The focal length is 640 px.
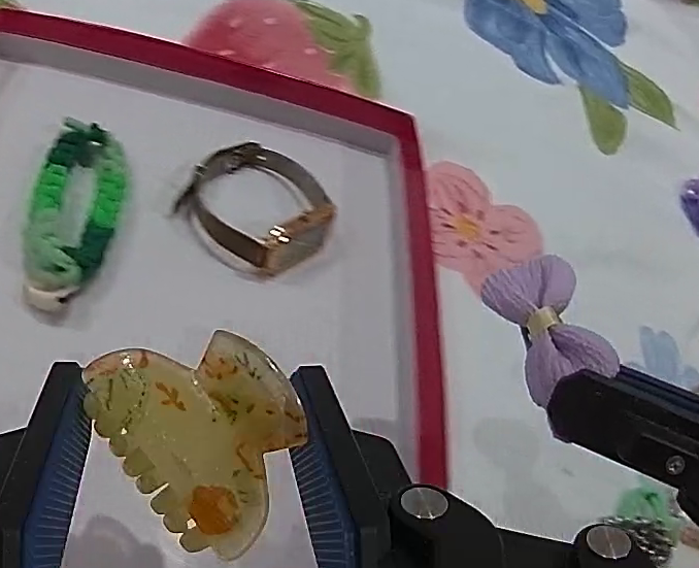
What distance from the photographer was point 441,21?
39.6 centimetres

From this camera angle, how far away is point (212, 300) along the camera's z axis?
0.786 ft

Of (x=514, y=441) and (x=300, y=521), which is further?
(x=514, y=441)

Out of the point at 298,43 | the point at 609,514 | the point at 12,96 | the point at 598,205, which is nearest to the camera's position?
the point at 12,96

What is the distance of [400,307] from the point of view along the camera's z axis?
275 mm

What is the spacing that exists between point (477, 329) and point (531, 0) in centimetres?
34.3

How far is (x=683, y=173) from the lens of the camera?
48.4 cm

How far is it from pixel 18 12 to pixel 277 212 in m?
0.154

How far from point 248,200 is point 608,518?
221 millimetres

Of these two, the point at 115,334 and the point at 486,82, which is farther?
the point at 486,82

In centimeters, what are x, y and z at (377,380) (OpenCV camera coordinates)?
(1.2, 3.8, 25.1)

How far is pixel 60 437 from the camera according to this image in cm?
9.0

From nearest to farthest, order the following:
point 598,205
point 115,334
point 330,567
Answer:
point 330,567 → point 115,334 → point 598,205

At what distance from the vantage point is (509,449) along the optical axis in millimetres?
260

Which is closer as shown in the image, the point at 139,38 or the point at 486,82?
the point at 139,38

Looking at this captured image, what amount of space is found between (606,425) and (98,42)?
26.0 cm

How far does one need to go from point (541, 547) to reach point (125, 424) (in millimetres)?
69

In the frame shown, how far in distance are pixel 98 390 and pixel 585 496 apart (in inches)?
9.34

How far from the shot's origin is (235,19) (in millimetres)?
326

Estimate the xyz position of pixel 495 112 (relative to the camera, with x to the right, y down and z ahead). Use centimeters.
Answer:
(9.3, -10.1, 37.6)

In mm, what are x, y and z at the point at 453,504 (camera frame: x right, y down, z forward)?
(16, 31, 86)

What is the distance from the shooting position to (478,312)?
29.5 cm

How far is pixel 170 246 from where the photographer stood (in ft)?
0.800
